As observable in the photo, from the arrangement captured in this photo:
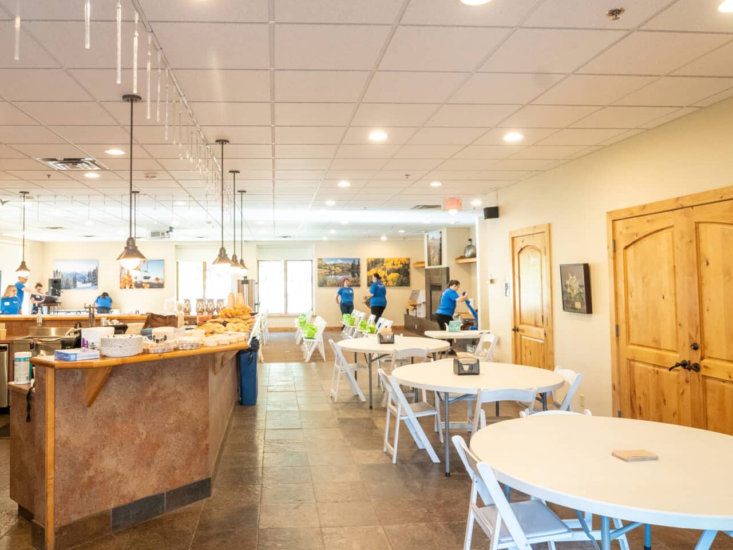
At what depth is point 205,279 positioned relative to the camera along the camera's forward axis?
58.9 ft

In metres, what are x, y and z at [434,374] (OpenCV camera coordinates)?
(0.58, 0.84, 4.85)

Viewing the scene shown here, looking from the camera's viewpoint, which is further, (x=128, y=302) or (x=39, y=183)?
(x=128, y=302)

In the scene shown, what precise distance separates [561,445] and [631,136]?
3.64 m

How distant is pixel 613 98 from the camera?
13.7 ft

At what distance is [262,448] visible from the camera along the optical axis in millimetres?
5545

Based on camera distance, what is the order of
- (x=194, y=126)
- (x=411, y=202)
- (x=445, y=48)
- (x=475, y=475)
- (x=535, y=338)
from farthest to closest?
(x=411, y=202), (x=535, y=338), (x=194, y=126), (x=445, y=48), (x=475, y=475)

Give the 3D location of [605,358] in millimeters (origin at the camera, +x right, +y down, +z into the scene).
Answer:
(2472, 857, 5872)

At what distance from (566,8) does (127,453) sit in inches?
148

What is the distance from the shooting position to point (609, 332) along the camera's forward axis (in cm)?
579

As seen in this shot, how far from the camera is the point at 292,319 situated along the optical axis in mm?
18609

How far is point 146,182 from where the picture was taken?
739 cm

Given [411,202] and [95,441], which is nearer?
[95,441]

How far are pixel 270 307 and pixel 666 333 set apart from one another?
14.9 meters

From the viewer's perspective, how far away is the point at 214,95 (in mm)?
4029

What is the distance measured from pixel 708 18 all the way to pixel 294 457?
15.0 ft

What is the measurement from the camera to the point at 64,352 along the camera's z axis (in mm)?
3440

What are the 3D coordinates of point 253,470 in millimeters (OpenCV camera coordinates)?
(-968, 1669, 4916)

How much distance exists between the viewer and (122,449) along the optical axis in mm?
3779

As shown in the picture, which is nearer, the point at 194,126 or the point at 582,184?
the point at 194,126

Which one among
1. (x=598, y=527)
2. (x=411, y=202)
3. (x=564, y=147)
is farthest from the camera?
(x=411, y=202)

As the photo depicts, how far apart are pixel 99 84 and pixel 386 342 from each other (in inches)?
171

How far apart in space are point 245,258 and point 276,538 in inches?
578
